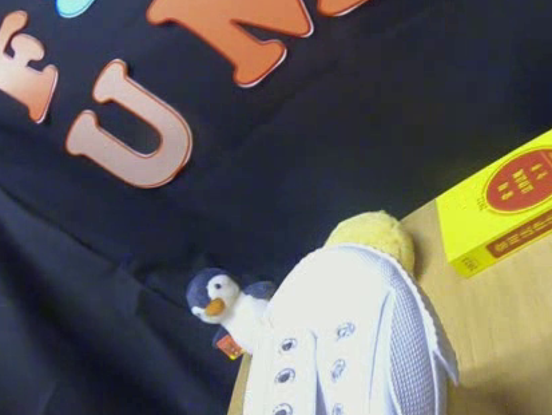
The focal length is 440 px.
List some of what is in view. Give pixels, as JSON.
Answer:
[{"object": "white shoe", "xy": [341, 387]}]

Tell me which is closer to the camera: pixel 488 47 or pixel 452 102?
pixel 488 47

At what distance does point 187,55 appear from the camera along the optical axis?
816 mm

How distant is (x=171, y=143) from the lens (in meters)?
0.956

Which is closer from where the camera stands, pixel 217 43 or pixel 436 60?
pixel 436 60

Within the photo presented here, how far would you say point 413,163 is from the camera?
828 millimetres

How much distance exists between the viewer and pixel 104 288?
1171mm

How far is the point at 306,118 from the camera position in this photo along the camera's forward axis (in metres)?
0.840

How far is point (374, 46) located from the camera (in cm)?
71.7

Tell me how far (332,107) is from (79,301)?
862mm

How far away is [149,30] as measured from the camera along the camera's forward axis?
79.8 centimetres

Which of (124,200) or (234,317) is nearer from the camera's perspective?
(234,317)

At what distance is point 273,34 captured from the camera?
0.752 metres

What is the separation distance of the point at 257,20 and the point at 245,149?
31.0 centimetres

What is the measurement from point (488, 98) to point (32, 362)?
1.183m

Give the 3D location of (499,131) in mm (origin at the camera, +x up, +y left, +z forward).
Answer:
(181, -390, 730)

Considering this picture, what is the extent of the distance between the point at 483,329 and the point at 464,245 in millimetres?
136

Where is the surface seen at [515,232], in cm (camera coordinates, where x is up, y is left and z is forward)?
(-2.3, -28.2, 47.1)
